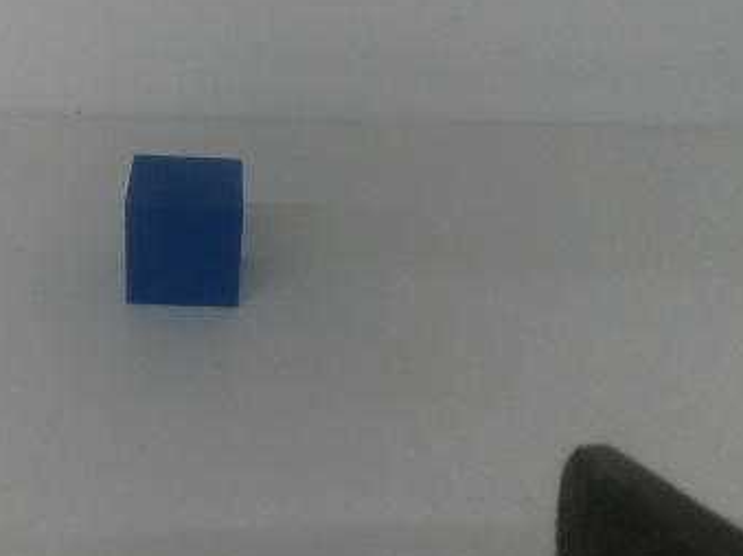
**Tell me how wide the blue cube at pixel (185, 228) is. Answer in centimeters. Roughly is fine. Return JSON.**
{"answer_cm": 5}

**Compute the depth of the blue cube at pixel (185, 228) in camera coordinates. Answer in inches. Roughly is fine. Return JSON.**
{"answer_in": 16}

